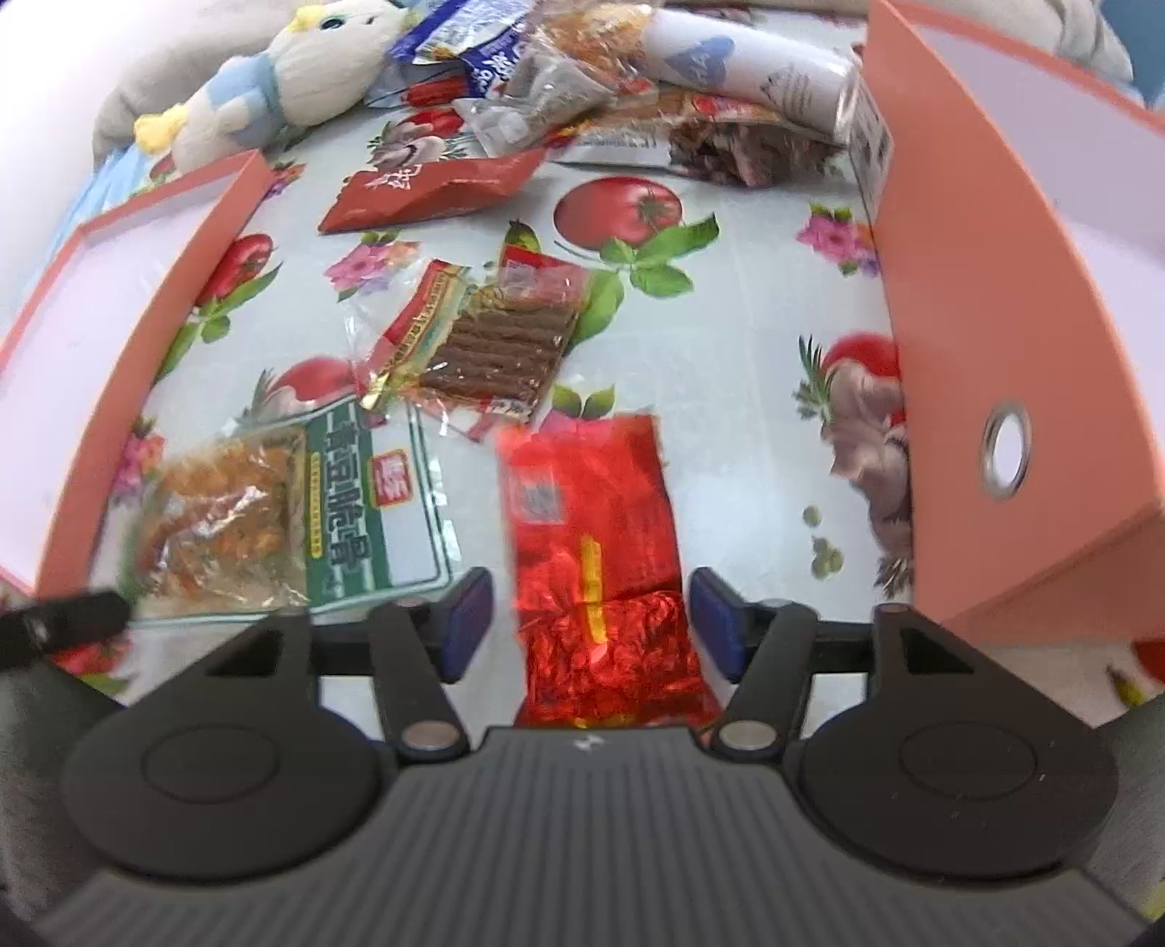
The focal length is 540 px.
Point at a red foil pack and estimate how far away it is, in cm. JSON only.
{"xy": [584, 497], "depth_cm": 15.0}
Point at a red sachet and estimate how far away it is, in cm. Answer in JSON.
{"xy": [438, 189], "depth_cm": 26.1}
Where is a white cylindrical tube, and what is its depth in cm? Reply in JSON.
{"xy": [802, 80], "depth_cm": 25.8}
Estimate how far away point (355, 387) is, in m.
0.23
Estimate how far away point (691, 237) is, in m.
0.25
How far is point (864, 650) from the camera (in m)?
0.08
